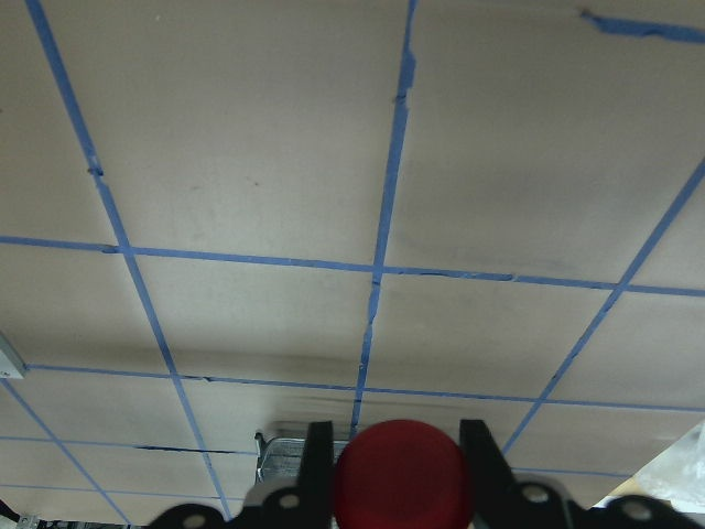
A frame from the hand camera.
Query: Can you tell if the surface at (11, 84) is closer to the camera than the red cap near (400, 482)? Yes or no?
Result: no
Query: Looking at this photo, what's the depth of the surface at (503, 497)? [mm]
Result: roughly 112 millimetres
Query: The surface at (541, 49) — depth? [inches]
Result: roughly 13.0 inches
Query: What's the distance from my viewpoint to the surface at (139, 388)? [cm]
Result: roughly 68.3 centimetres
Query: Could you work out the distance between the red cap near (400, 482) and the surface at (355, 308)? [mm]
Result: roughly 407 millimetres
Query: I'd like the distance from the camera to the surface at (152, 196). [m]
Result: roughly 0.434 metres
